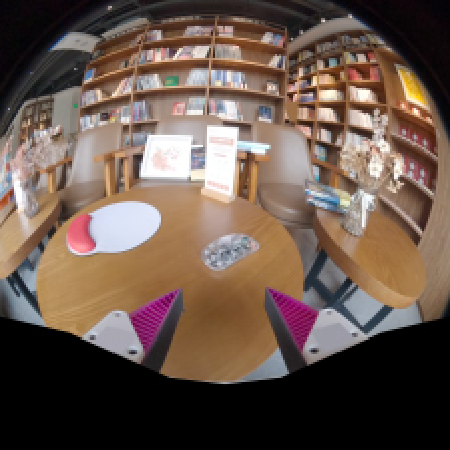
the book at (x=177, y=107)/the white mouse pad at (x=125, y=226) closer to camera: white mouse pad
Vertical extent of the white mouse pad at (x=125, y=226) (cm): 2.4
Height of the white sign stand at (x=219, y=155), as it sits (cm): 20.5
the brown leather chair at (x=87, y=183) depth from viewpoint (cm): 89.5
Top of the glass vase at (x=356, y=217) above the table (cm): 14.8
